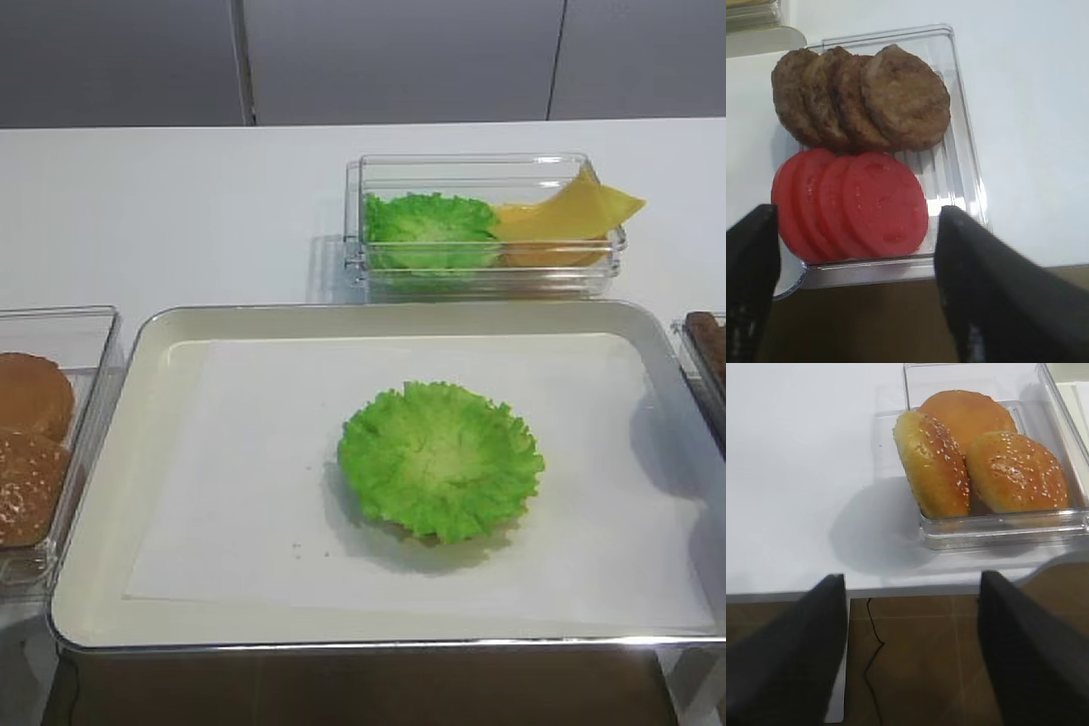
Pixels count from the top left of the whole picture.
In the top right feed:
tool tip to the top slice at 885,203, distance please
In cm, please. Number only. 18.5
What's the distance between the gripper's fingertips and the tomato box at 964,164 (cm)? Number only. 23.9
